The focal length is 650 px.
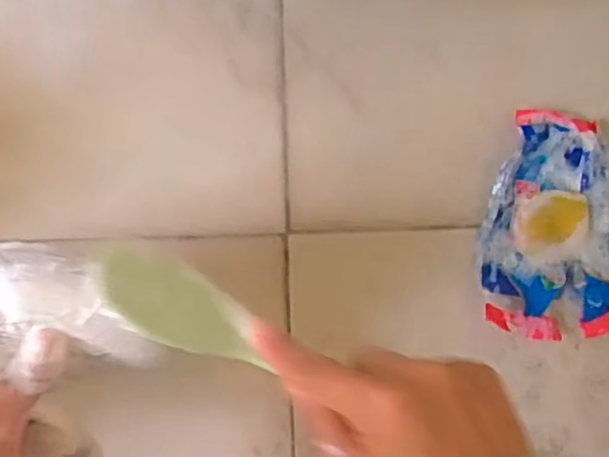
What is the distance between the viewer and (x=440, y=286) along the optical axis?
484 millimetres

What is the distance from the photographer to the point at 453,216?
48.1cm

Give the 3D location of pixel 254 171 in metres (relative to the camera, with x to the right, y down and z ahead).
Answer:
(-0.037, -0.042, 0.480)

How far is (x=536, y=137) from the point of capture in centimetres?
48.3

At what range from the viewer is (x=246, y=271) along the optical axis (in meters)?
0.48

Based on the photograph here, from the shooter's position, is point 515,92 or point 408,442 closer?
point 408,442

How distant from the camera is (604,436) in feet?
1.66

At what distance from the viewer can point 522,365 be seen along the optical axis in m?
0.50

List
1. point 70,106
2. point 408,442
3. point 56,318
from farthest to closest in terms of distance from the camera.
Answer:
point 70,106, point 56,318, point 408,442

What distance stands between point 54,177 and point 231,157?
4.97 inches

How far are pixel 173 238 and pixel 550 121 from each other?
289 mm

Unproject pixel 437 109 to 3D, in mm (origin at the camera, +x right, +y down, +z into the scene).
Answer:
(98, -88, 484)

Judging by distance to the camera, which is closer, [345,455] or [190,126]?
[345,455]

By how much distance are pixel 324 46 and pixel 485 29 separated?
0.12 metres

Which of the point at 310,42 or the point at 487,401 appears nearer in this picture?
the point at 487,401

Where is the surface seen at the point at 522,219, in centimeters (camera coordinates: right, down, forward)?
(16.3, -0.6, 49.2)

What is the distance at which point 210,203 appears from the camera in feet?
1.56

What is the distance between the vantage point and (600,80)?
50.6 centimetres

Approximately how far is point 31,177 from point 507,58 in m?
0.36

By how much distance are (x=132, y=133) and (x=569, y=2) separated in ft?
1.10

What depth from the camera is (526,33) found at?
1.613 feet

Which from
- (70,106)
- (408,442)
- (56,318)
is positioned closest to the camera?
(408,442)

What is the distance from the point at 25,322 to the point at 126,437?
8.40 inches
